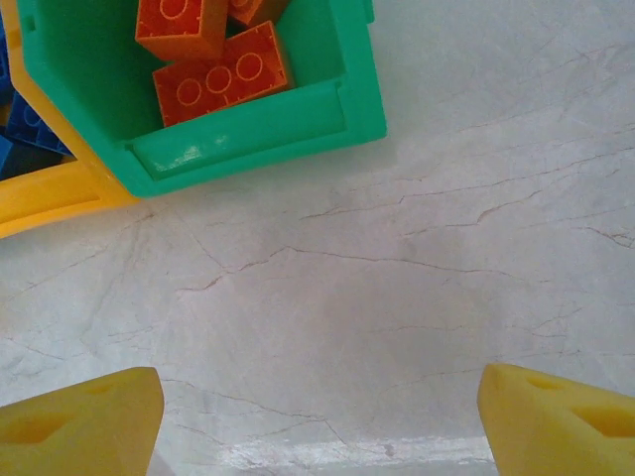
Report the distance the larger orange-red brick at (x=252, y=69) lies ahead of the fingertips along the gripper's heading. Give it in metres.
Approx. 0.126 metres
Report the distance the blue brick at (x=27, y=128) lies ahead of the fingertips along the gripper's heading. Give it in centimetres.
Approx. 15.0 centimetres
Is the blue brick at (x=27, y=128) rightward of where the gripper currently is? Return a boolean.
False
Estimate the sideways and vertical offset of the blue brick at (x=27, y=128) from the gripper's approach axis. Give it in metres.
Left by 0.160 metres, up by 0.033 metres
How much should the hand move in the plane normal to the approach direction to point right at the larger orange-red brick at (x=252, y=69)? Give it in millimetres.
Left by 30 millimetres, up by 64 millimetres
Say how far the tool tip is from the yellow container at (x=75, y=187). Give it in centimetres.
Approx. 15.9 centimetres
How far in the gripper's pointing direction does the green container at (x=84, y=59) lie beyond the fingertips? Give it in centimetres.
Approx. 10.2 centimetres
